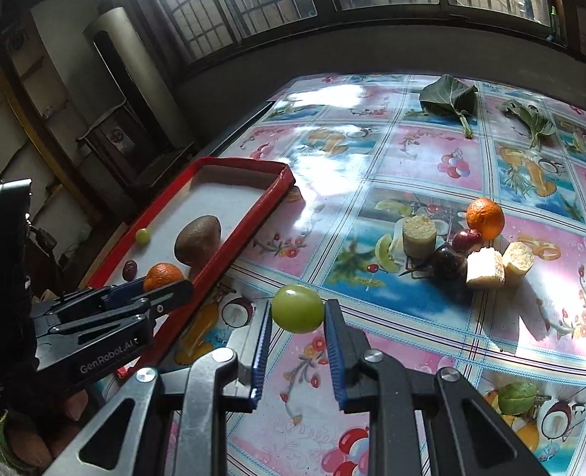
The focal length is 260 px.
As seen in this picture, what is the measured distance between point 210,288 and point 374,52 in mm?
1270

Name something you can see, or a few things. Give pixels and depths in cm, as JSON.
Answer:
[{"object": "tray", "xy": [232, 244], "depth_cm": 24.4}, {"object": "mandarin", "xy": [485, 217], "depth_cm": 16.1}, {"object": "green grape", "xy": [298, 314], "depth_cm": 10.9}]

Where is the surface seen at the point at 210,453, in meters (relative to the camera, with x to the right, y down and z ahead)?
(-0.019, 0.048, 0.040)

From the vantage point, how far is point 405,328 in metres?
0.163

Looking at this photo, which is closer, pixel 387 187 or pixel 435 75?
pixel 387 187

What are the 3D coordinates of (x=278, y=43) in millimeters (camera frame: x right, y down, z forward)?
(-86, -1090, 1130)

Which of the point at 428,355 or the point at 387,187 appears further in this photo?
the point at 387,187

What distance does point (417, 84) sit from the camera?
0.388 meters

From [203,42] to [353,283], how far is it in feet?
7.119

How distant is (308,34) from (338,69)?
0.841 ft

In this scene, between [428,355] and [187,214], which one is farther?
[187,214]

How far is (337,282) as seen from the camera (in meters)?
0.208

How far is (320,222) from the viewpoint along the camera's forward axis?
0.257 meters

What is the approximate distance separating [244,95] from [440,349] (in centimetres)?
173.9

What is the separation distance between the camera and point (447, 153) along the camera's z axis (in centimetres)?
26.3

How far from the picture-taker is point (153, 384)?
6.0 centimetres

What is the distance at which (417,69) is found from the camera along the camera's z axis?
90.3cm

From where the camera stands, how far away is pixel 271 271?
239 millimetres
